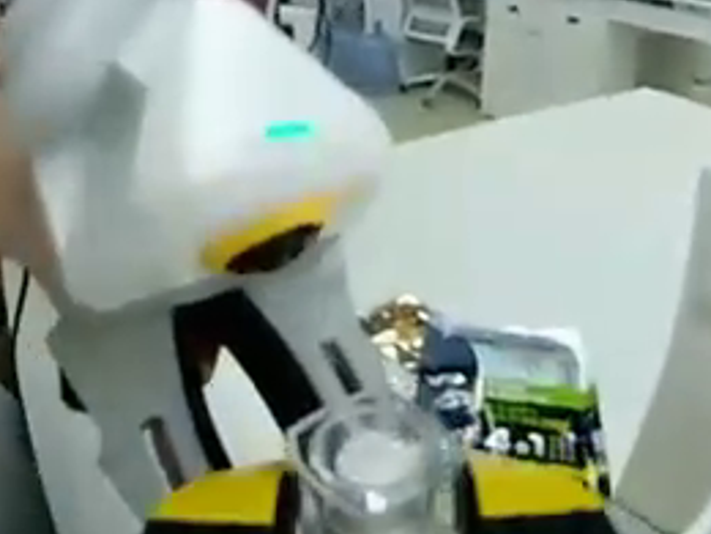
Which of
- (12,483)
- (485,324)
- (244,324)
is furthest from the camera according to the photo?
(485,324)

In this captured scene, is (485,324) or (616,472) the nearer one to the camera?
(616,472)

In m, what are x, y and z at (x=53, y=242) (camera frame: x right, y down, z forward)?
(-0.063, -0.004, 0.107)

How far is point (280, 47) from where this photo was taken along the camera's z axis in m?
0.106

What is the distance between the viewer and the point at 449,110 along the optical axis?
10.726ft

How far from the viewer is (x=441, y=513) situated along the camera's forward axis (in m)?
0.105

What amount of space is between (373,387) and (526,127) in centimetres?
71.6

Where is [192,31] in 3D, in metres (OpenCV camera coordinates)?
(-0.031, -0.044, 0.098)

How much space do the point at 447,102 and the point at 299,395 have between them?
345.1cm

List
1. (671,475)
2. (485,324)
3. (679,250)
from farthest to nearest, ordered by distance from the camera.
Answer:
(679,250) → (485,324) → (671,475)

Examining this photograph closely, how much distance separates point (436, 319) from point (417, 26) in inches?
135.40

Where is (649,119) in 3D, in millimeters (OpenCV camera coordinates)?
(496, -241, 854)

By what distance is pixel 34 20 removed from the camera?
0.083m

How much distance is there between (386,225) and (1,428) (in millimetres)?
375

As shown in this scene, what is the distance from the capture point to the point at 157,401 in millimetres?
135

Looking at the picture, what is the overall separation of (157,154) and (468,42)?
11.822ft

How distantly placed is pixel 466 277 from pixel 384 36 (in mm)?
3394

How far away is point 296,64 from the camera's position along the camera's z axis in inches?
4.18

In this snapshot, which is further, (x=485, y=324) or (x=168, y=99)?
(x=485, y=324)

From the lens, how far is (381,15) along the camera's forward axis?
3585 millimetres

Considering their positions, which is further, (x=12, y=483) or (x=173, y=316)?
(x=12, y=483)

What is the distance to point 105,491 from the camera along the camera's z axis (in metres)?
0.276

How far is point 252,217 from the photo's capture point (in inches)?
3.87
